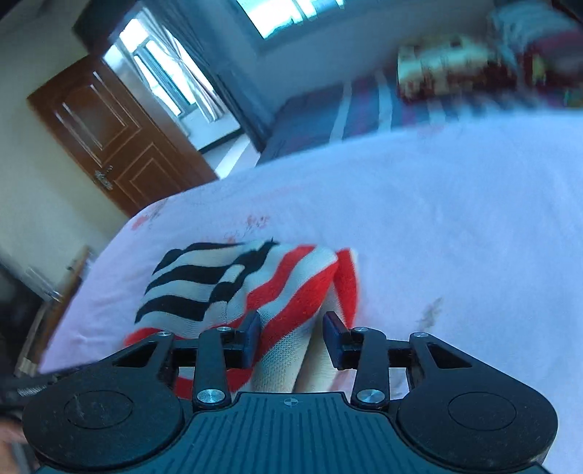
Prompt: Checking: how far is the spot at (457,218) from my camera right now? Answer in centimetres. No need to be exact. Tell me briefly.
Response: Depth: 20 cm.

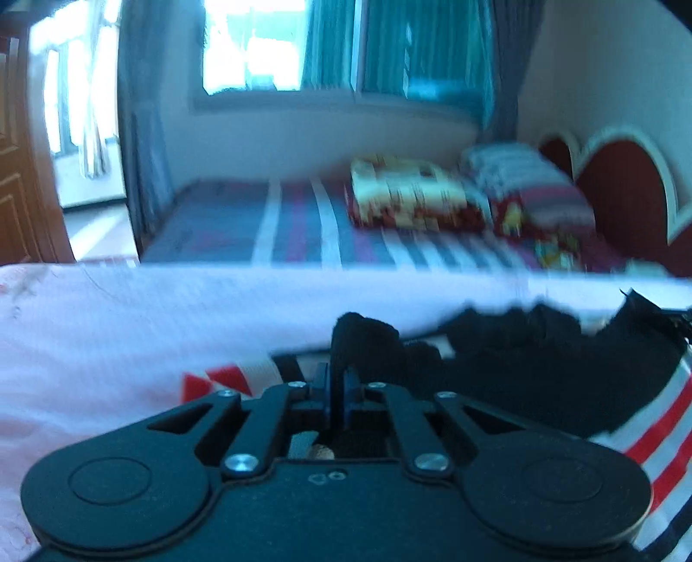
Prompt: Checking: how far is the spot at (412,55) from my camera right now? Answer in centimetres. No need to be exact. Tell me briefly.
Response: Depth: 136 cm.

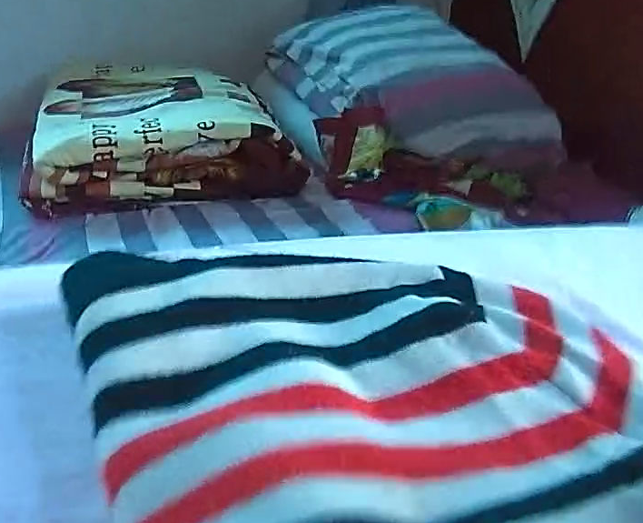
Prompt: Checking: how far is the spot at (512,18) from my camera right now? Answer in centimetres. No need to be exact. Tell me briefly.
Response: Depth: 171 cm.

